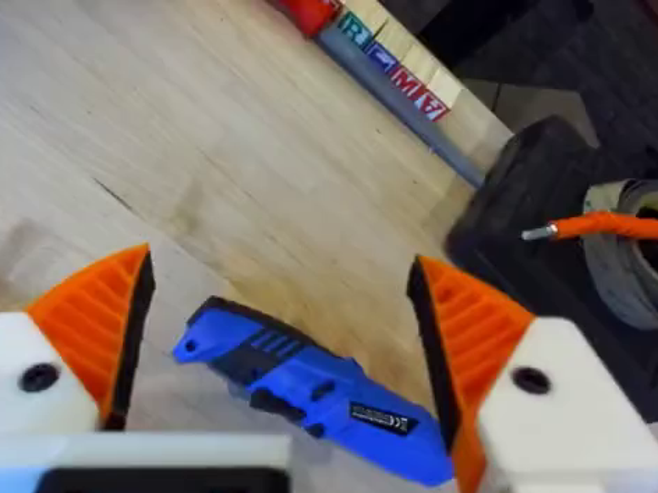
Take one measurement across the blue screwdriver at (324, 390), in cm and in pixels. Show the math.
Physical span ≈ 5.0 cm
Opposite edges: (303, 430), (342, 356)
Apparent span = sqrt((342 - 303)^2 + (430 - 356)^2) = 84 px
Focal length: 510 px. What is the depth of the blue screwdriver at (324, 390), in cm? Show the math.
Distance = focal length * physical span / apparent span = 510 * 5.0 / 84 = 30.4 cm
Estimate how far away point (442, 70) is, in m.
0.456
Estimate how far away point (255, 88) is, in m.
0.397
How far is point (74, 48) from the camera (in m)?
0.342
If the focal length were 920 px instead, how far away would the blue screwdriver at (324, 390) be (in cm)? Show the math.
Distance = focal length * physical span / apparent span = 920 * 5.0 / 84 = 54.8 cm
